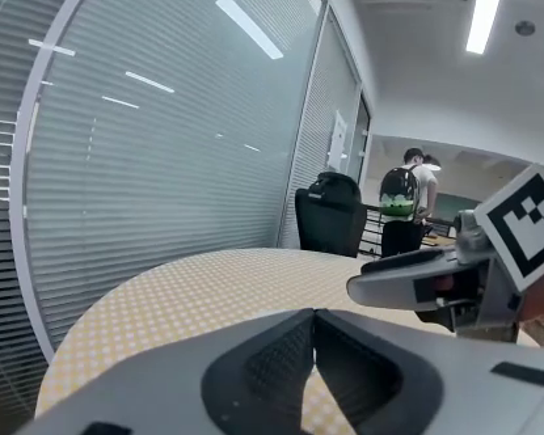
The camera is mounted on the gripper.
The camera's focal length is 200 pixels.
Query: What's the z-distance of pixel 294,101 from the camera? Report lengths in meters. Format: JSON
Result: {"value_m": 0.967}
Query: Which one is less deep in the scene, pixel 476,98 or pixel 205,75? Format: JSON
Result: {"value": "pixel 205,75"}
Query: Pixel 294,101 and pixel 205,75: distance? Report lengths in meters. Format: JSON
Result: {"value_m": 0.552}
Query: What distance separates pixel 342,66 from the camera? Report lengths in meters. Format: JSON
Result: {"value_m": 1.342}
Query: Find the depth of pixel 273,172. Report lengths in meters. Format: JSON
Result: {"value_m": 0.987}
Query: Tell me the distance from the camera to pixel 266,215. Report lengths in meters. Format: JSON
Result: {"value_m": 1.029}
Query: Pixel 463,189: less than 6 meters from camera? Format: JSON
Result: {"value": true}
